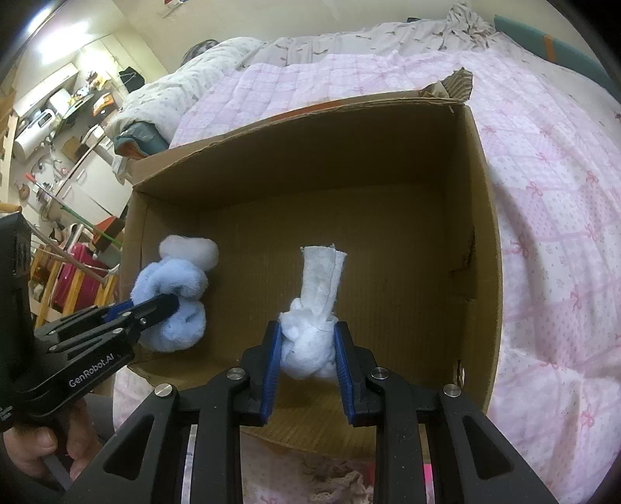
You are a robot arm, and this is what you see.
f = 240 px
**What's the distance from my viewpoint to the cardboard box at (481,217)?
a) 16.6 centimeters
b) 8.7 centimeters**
b

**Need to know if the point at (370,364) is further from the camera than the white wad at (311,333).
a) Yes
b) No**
b

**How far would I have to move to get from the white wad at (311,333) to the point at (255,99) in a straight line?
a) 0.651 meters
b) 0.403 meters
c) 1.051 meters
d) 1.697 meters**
a

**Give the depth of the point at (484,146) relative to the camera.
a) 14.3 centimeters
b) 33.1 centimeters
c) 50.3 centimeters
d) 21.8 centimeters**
d

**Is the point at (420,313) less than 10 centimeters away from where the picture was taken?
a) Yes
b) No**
b

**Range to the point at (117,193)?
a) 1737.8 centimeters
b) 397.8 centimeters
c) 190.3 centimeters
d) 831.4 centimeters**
c

